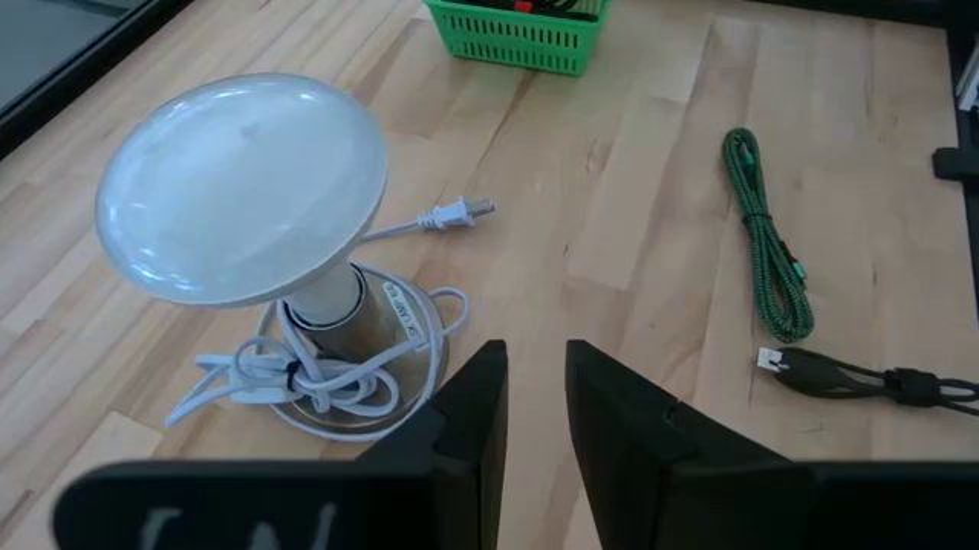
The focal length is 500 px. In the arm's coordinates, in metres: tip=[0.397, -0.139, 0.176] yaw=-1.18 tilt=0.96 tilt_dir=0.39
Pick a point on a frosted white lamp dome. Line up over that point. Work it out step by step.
Frosted white lamp dome: pixel (242, 188)
Going straight down, the gripper lands at: (515, 513)
Gap right in the image: about -0.086 m
Gap up in the image: about 0.060 m
Image right, in the arm's axes = (cos(yaw), sin(yaw)) = (cos(-1.18), sin(-1.18)) = (0.381, -0.925)
Image up, in the arm's axes = (-sin(yaw), cos(yaw)) = (0.925, 0.381)
Move = gap right * image right + gap up * image up = -0.086 * (0.381, -0.925) + 0.060 * (0.925, 0.381) = (0.023, 0.102) m
Target = tip + move = (0.397, -0.139) + (0.023, 0.102) = (0.420, -0.037) m
Distance to move = sqrt(0.023^2 + 0.102^2) = 0.105 m
Lined up before moving (within 0.02 m)? 0.105 >= 0.02, so no
